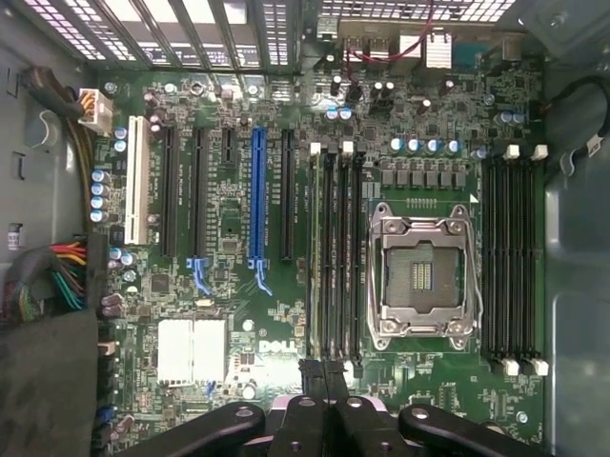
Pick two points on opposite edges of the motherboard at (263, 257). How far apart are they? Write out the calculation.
Real size ≈ 30.3 cm
Edge pixels: (110, 260), (541, 252)
Apparent size = √((541 − 110)² + (260 − 252)²) = 431 px
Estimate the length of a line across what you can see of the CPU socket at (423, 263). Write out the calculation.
Real size ≈ 8.3 cm
Edge pixels: (423, 218), (424, 337)
Apparent size = √((424 − 423)² + (337 − 218)²) = 119 px
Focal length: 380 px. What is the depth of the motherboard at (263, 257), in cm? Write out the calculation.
Depth = focal length × real size ÷ apparent size = 380 × 30.3 ÷ 431 = 26.7 cm
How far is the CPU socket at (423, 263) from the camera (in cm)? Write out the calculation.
Depth = focal length × real size ÷ apparent size = 380 × 8.3 ÷ 119 = 26.5 cm
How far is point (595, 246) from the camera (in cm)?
23.1
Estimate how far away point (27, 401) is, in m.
0.17
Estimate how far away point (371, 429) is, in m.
0.09
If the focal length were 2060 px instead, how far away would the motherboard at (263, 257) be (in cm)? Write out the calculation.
Depth = focal length × real size ÷ apparent size = 2060 × 30.3 ÷ 431 = 144.8 cm
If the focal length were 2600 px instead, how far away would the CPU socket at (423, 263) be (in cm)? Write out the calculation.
Depth = focal length × real size ÷ apparent size = 2600 × 8.3 ÷ 119 = 181.3 cm
